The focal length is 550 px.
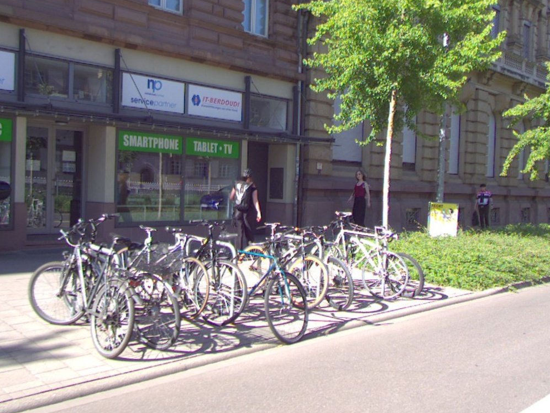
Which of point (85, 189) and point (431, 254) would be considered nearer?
point (431, 254)

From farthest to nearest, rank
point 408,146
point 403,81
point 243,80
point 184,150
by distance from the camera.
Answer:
point 408,146, point 243,80, point 184,150, point 403,81

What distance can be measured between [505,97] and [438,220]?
13116 mm

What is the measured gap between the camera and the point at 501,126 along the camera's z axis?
25.6 m

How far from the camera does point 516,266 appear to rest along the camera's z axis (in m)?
10.2

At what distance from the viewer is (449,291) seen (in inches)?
344

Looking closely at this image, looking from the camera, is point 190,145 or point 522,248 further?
point 190,145

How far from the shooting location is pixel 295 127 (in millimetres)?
15347

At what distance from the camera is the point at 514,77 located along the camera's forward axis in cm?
2525

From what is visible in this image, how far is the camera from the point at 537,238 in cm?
1316

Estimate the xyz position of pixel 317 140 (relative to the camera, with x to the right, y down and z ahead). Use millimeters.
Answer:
(1171, -1824, 15978)

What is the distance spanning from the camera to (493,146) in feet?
83.2

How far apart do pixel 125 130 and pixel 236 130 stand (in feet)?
10.5

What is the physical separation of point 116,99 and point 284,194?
5.80m

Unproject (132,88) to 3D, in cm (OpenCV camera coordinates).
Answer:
(-311, -247, 1161)

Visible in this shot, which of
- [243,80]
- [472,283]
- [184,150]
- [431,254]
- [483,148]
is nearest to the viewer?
[472,283]

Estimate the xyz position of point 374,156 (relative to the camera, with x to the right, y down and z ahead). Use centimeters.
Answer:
(318, -156, 1834)

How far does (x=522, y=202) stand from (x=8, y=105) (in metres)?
23.2

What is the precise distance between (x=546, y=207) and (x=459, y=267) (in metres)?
21.1

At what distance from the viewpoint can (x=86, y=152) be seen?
38.7 ft

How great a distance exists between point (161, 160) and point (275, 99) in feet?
12.8

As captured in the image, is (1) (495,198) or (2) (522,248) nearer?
(2) (522,248)

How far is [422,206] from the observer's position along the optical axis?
20560mm
